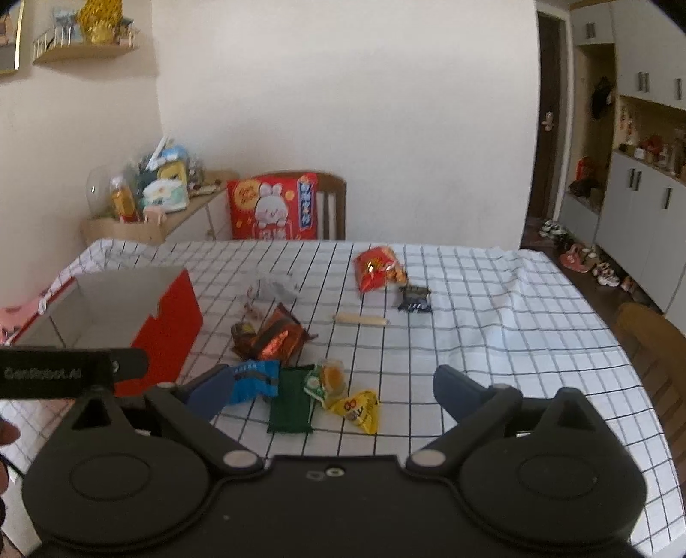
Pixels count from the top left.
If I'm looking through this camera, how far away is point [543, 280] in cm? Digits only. 55.1
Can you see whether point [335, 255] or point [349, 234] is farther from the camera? point [349, 234]
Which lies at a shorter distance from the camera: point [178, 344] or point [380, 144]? point [178, 344]
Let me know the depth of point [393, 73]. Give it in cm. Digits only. 97.1
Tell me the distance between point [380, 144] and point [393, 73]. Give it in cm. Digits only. 29.7
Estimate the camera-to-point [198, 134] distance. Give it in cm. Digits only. 115.4
